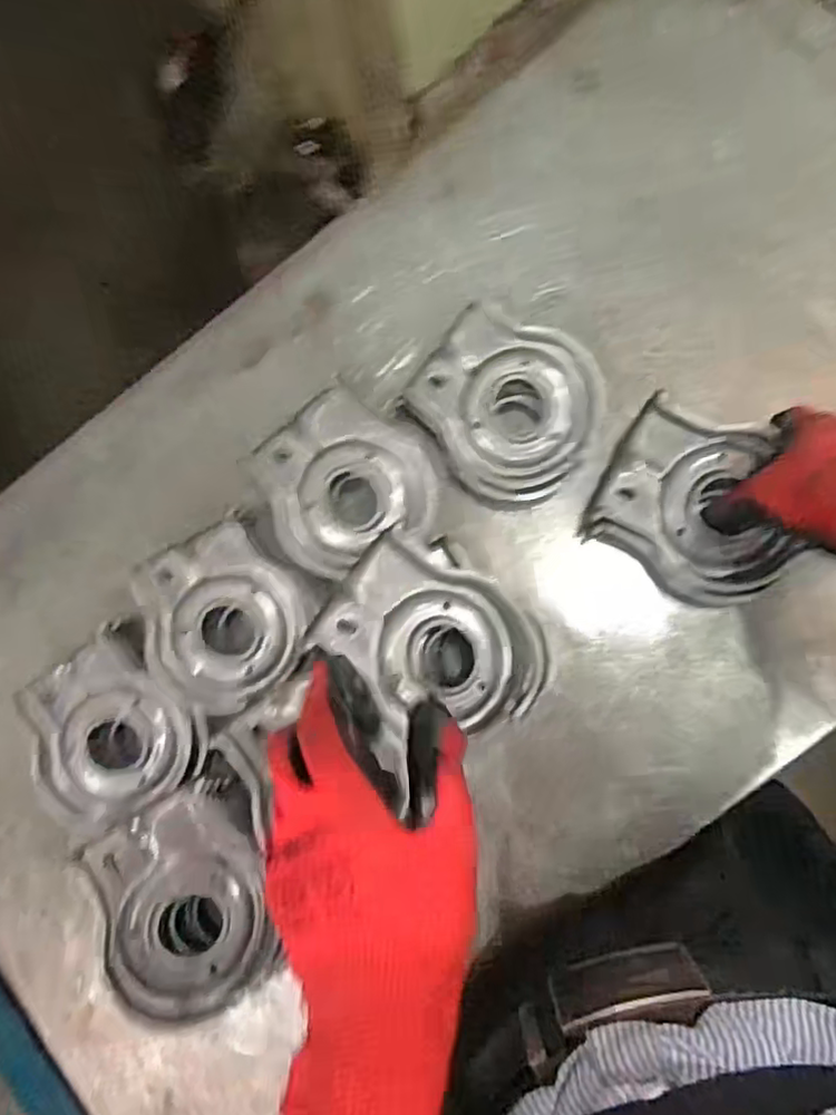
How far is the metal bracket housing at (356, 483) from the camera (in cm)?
48.2
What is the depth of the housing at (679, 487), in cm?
44.6
